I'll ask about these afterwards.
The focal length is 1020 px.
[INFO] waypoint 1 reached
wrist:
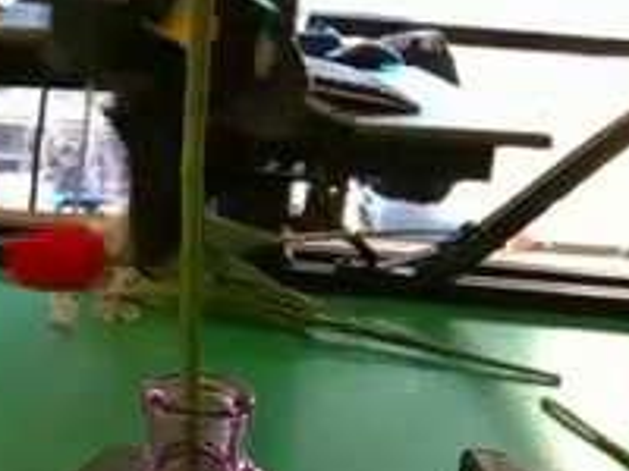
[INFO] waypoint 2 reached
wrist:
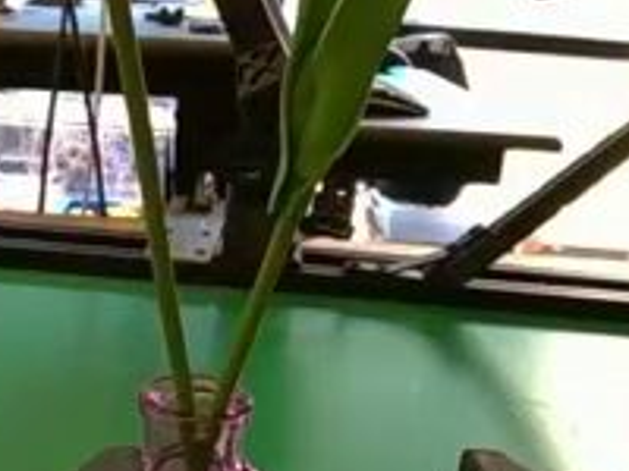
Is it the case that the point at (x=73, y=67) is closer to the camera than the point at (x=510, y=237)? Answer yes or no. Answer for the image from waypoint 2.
no
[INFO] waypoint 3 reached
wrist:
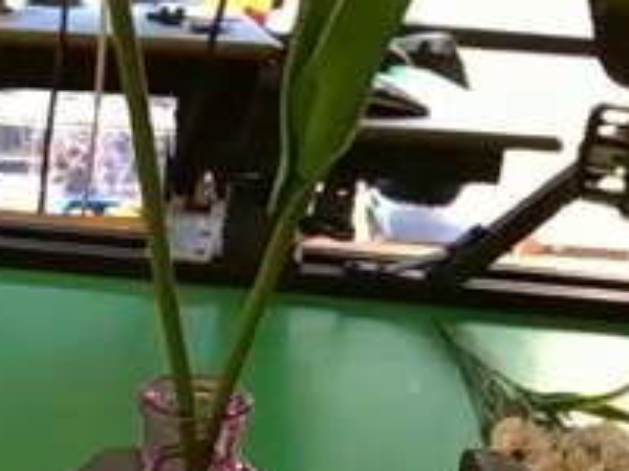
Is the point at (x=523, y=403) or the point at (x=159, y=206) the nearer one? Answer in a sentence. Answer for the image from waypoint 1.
Pretty sure it's the point at (x=159, y=206).
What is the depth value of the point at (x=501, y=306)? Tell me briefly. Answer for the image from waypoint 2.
Roughly 78.8 cm from the viewpoint.
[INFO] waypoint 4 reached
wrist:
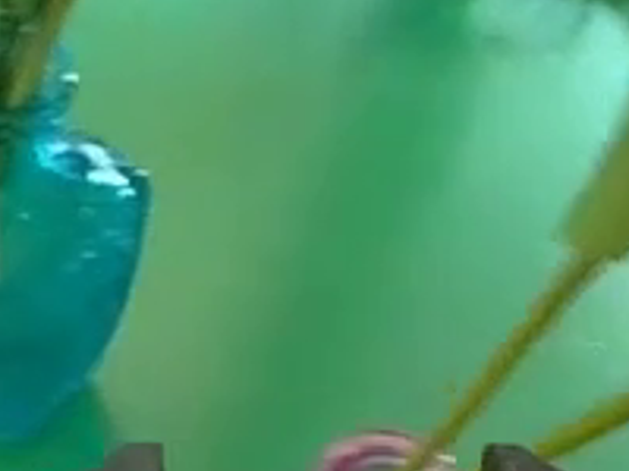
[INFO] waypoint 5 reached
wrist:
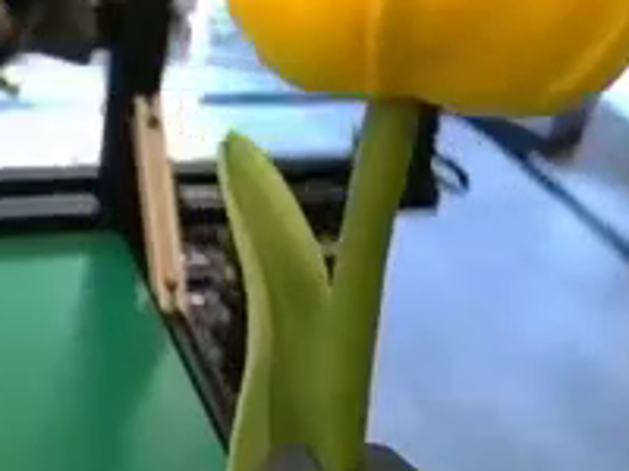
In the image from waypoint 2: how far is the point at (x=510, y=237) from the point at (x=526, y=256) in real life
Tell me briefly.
Somewhere around 9.5 cm.
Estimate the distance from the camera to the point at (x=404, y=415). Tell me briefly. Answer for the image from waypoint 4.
Close to 36.4 cm.
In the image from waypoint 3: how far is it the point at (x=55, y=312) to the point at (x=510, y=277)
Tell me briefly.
Estimated: 35.6 cm.
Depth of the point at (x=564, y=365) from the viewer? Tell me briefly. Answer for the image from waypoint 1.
69.2 cm from the camera.
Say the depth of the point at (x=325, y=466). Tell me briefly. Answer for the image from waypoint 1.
About 50.9 cm from the camera.
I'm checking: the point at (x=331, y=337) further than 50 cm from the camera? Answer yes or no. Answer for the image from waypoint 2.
yes
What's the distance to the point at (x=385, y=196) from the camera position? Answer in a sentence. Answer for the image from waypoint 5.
The depth is 9.9 cm.
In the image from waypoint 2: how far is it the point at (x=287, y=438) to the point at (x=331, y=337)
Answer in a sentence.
It's about 16.0 cm.
